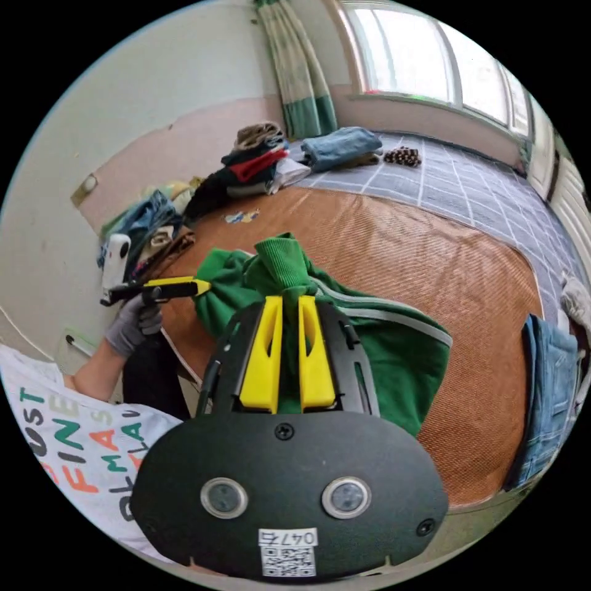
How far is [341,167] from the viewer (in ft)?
2.30

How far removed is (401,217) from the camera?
0.45 metres

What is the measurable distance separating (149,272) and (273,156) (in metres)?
0.71

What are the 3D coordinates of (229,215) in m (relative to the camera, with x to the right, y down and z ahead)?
(-0.298, -0.367, 0.667)

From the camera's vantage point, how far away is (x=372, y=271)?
14.81 inches

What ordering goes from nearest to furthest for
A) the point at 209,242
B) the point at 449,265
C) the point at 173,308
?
1. the point at 449,265
2. the point at 173,308
3. the point at 209,242

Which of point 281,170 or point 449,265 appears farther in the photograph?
point 281,170

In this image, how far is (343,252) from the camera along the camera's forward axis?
0.42 meters

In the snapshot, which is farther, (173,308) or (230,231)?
(230,231)

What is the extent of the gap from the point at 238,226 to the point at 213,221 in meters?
0.20

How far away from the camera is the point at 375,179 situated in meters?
0.60

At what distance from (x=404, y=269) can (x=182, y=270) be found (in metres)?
0.69

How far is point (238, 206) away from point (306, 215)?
0.37 metres

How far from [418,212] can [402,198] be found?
99 mm

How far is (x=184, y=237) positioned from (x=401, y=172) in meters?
1.05

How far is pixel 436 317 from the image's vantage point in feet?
0.94

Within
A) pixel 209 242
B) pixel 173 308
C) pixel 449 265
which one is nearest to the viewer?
pixel 449 265

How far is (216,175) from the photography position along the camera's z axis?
28.75 inches

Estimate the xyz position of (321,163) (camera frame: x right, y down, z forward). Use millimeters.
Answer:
(112, -655, 673)

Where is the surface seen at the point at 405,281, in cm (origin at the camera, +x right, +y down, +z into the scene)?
(24.1, -4.3, 34.4)

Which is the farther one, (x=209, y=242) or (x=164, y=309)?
(x=209, y=242)

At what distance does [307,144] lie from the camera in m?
0.74

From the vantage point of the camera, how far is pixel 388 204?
1.623 feet
